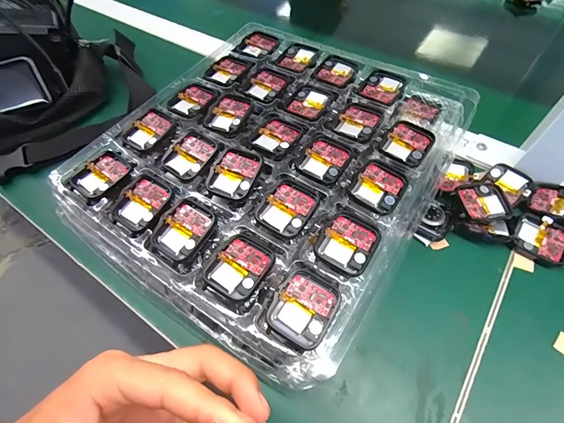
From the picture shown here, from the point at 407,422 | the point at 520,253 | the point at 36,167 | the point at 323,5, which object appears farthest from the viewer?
the point at 323,5

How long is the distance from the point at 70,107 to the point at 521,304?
1.628ft

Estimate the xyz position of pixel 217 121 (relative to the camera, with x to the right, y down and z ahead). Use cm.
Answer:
(-5.9, -8.3, 28.9)

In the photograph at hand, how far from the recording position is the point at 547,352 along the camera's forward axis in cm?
22.9

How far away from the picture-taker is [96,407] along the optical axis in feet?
0.50

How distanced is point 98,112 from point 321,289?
346 millimetres

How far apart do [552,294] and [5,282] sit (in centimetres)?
136.8

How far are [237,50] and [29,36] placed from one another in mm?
236

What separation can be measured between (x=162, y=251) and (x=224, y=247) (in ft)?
0.15

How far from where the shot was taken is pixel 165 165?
263mm

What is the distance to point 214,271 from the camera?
8.27 inches

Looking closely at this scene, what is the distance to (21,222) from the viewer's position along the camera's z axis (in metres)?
1.10

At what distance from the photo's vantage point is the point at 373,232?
0.739ft

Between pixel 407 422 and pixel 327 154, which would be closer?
pixel 407 422

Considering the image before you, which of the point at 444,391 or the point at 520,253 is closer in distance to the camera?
the point at 444,391

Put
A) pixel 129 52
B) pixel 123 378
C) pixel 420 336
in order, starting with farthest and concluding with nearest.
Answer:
pixel 129 52 → pixel 420 336 → pixel 123 378

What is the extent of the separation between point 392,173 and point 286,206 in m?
0.09

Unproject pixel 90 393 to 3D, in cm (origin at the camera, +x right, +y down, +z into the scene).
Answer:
(-9.2, 8.8, 15.2)

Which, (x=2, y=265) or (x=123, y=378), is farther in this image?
(x=2, y=265)

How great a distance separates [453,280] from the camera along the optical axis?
0.853 ft

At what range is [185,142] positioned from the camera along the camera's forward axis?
270 millimetres

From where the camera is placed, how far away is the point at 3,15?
348mm

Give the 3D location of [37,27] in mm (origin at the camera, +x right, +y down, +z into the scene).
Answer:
(-278, -210, 358)
